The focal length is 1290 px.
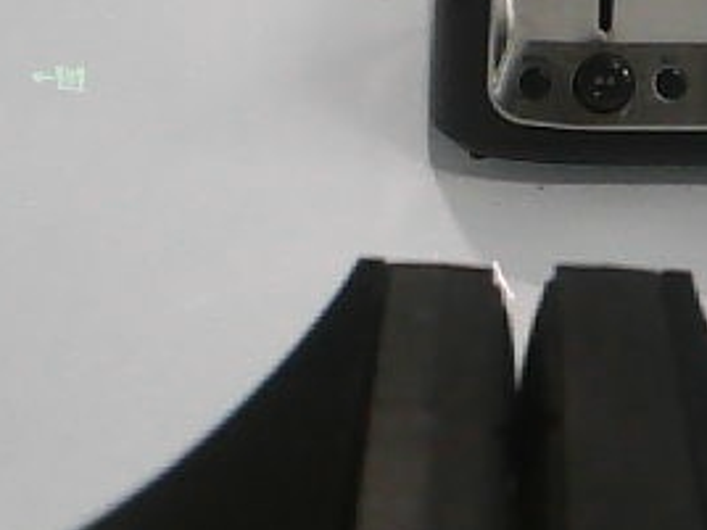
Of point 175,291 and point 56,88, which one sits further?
point 56,88

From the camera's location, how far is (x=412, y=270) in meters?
0.117

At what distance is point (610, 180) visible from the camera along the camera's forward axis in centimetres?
57.6

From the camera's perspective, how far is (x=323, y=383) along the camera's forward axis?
0.321 ft

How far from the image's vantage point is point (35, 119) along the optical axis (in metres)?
0.657

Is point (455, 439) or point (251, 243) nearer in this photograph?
point (455, 439)

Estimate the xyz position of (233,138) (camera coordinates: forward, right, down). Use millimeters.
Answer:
(631, -57, -61)

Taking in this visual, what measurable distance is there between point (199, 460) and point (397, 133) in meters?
0.550

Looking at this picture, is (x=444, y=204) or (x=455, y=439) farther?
(x=444, y=204)

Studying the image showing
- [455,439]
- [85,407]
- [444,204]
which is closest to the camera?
[455,439]

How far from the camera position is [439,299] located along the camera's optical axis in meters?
0.111

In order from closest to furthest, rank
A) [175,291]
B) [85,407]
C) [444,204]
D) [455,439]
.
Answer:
[455,439], [85,407], [175,291], [444,204]

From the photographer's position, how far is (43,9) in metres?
0.803

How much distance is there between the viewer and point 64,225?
0.561 meters

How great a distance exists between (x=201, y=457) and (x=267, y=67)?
2.091 ft

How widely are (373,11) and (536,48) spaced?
24.9 cm

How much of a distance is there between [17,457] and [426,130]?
272 mm

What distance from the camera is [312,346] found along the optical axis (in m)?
0.103

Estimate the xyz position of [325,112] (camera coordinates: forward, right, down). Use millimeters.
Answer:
(655, -15, -76)

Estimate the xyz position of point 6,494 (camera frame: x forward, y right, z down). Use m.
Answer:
(0.415, -0.100, 0.065)

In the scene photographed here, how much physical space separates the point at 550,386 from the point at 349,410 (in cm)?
1.5

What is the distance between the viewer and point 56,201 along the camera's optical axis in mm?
580
